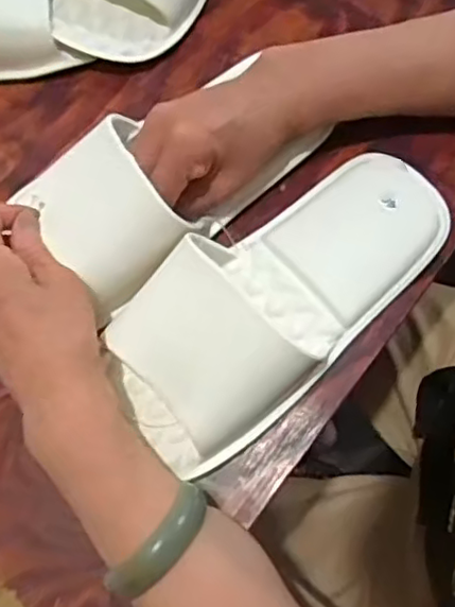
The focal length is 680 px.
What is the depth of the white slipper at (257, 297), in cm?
40.3
